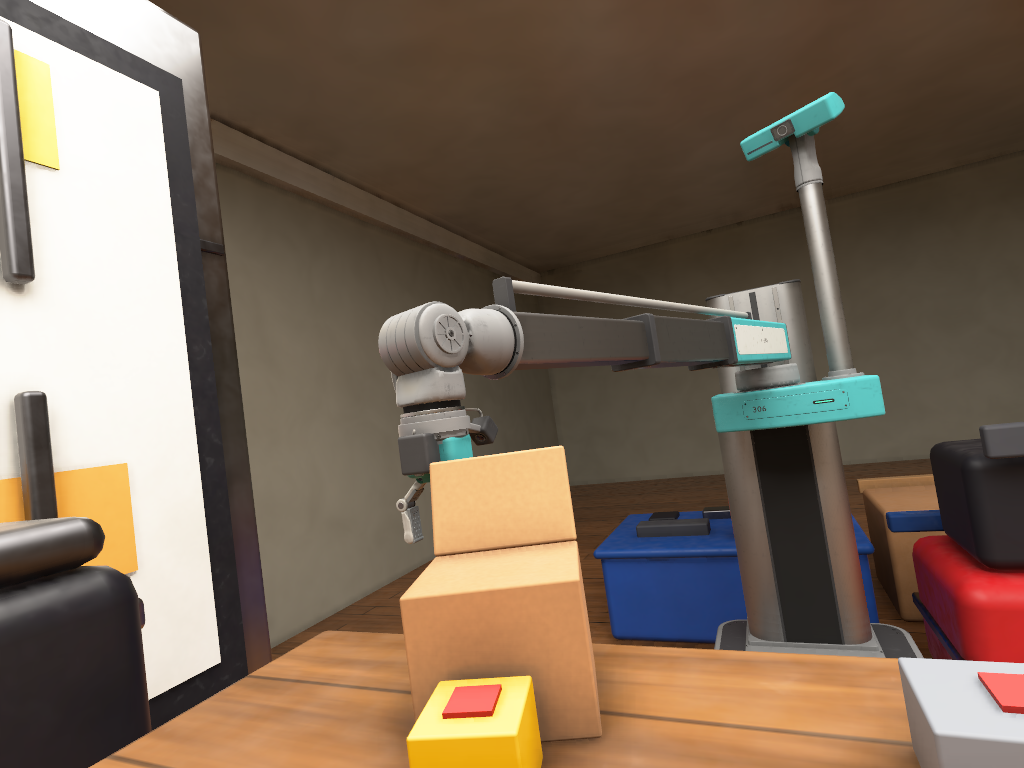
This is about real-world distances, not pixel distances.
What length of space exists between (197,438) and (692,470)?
5659 mm

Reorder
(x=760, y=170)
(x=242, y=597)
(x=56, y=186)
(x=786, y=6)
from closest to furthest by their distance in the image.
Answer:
(x=56, y=186) < (x=242, y=597) < (x=786, y=6) < (x=760, y=170)

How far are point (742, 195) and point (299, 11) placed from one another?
13.726 feet

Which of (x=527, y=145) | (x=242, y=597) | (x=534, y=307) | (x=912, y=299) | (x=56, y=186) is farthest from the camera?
(x=534, y=307)

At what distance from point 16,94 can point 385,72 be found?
6.241ft

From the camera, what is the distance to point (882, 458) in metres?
5.392

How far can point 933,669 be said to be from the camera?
28.0 centimetres

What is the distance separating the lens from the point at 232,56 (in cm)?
237.6

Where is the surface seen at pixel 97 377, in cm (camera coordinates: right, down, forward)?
(-84.0, -1.3, 110.3)

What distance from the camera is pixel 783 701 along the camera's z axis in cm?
35.5

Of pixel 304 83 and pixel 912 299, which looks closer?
pixel 304 83

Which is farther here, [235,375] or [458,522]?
[235,375]

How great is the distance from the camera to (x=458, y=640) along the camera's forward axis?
35.4 cm

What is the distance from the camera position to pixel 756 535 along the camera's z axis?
146.9 cm

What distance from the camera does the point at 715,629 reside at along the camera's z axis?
2076 millimetres

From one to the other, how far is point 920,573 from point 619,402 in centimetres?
481.3

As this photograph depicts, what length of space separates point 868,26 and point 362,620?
407.9cm

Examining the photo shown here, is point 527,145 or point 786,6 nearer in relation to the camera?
point 786,6

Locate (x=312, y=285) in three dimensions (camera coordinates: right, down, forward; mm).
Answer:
(-1224, -604, 3340)

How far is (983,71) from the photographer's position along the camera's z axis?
342.0 cm

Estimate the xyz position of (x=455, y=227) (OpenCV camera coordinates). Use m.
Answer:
(-0.504, -1.397, 4.859)

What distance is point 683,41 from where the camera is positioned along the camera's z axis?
106.62 inches

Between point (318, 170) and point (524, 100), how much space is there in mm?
1368
